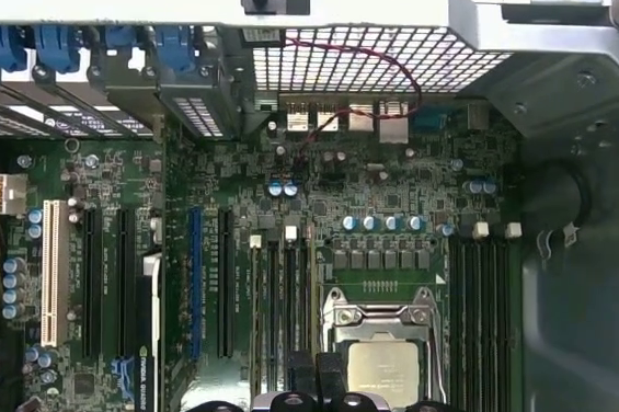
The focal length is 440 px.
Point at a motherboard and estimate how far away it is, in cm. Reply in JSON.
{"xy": [174, 263], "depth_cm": 21.4}
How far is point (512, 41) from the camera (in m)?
0.141
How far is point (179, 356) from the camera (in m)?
0.222
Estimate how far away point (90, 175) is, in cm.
26.9
